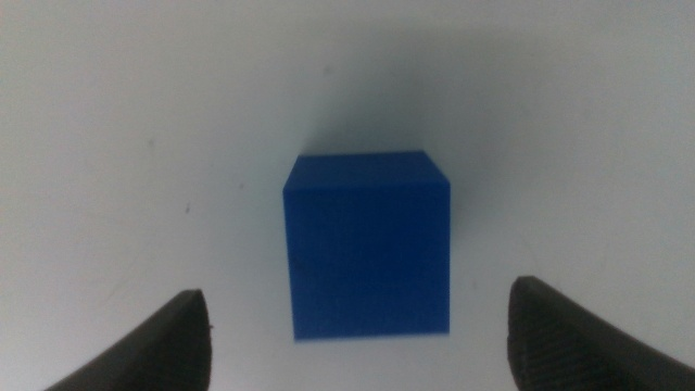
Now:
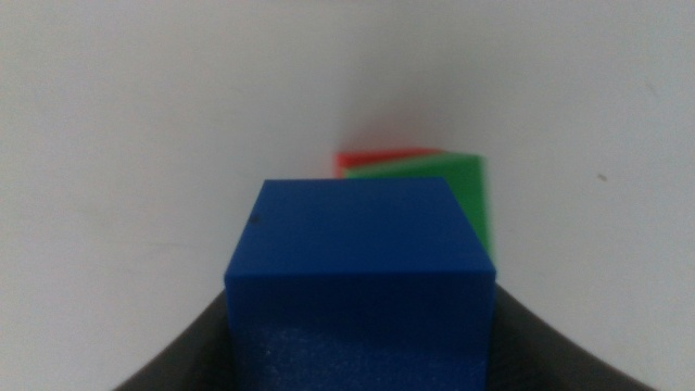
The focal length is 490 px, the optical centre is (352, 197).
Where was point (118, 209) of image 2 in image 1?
[592, 277]
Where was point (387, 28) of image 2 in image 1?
out of view
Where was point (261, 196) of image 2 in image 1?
moved
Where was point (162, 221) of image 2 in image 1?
[639, 300]
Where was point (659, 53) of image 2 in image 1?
out of view
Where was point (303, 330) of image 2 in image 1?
moved
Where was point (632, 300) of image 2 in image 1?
out of view
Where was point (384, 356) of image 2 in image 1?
moved
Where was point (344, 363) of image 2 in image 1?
moved
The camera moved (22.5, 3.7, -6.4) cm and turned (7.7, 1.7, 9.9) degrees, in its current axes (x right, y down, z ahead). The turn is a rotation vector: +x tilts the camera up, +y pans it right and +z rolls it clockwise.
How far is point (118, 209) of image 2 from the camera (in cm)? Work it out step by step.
In image 1: (592, 277)
Lens distortion: small
Corrected for the turn = (592, 277) rotated by (-7.7, -1.7, -9.9) degrees = (596, 302)
Shift in x = 596 - 118 = 478 px
Pixels from centre = 596 - 352 = 244 px
Depth = (focal length · move right - pixels from centre · move ahead) / shift = (490 · 22.5 - 244 · (-6.4)) / 478 = (11025 - (-1561.6)) / 478 = 12586.6 / 478 = 26.3 cm
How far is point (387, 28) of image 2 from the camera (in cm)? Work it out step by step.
In image 1: out of view, so can't triangulate
Depth by eye ≈ 26.6 cm
